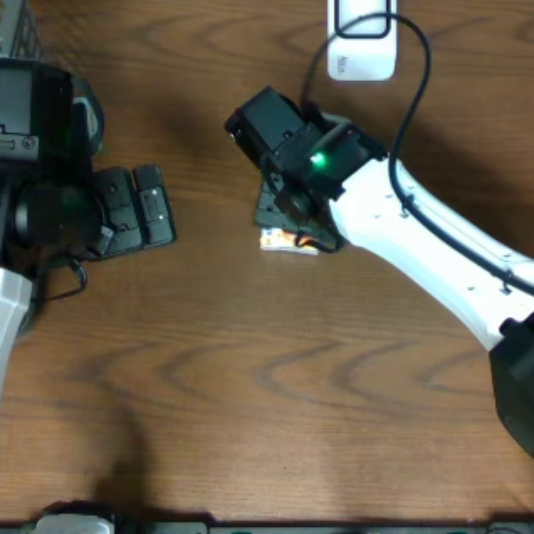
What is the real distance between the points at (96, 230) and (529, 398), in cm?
33.1
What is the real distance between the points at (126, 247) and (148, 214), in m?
0.035
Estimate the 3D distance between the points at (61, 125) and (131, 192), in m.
0.099
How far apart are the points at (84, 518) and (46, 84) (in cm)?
39.1
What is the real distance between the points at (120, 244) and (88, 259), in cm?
2.8
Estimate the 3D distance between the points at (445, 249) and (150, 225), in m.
0.238
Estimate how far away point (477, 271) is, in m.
0.512
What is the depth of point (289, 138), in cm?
65.8
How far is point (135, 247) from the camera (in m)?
0.593
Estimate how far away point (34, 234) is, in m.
0.438
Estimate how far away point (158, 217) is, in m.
0.612
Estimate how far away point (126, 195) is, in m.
0.593
